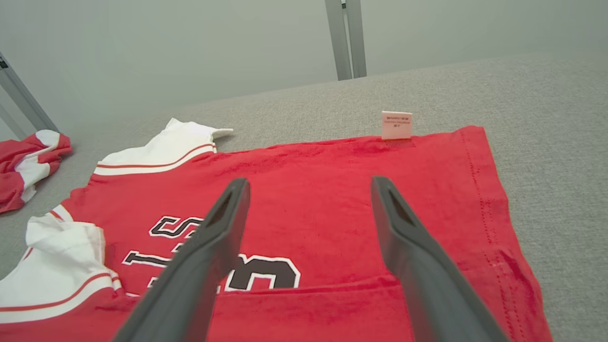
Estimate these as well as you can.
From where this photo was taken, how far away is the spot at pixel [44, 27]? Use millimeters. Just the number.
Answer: 784
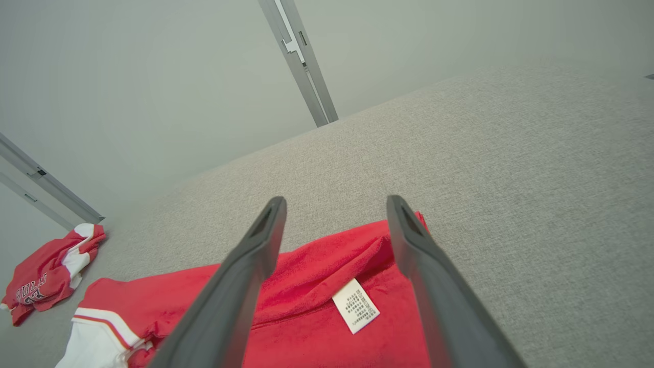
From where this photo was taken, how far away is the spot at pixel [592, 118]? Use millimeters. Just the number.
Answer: 252
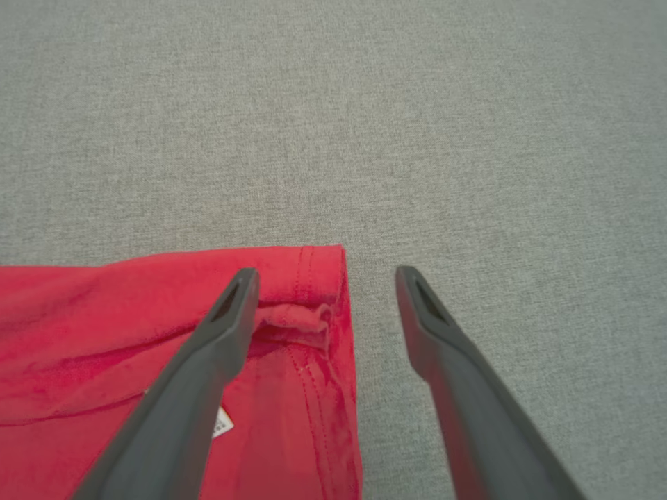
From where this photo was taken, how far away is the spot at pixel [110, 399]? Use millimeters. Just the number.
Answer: 134
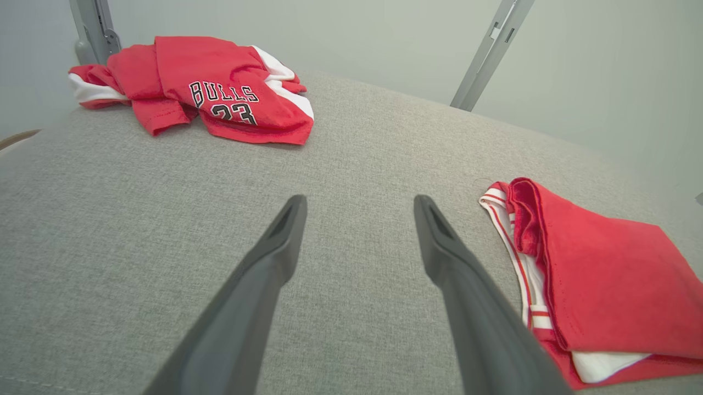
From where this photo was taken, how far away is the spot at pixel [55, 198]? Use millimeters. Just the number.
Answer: 182
